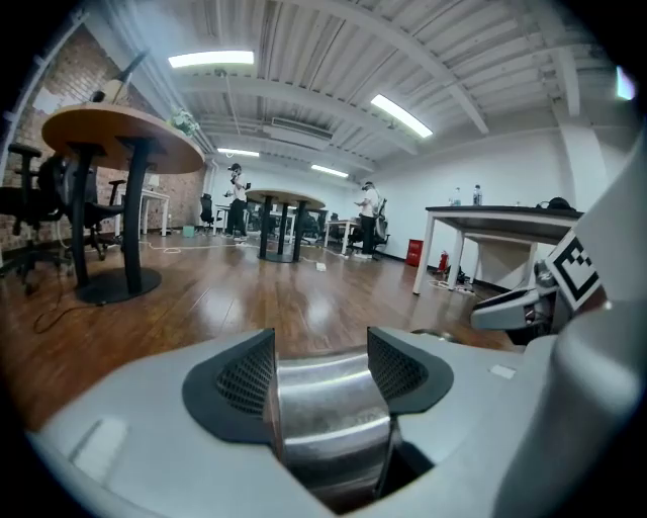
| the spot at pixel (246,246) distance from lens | 7.9 ft. |
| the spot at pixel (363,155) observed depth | 13.7 ft. |
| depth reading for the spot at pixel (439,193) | 8.5 ft. |
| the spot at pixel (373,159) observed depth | 14.1 ft. |
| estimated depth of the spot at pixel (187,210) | 11.3 ft. |
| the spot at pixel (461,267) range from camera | 7.2 ft. |
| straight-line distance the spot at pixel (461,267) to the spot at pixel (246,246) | 12.5 ft. |
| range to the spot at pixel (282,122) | 8.6 ft. |
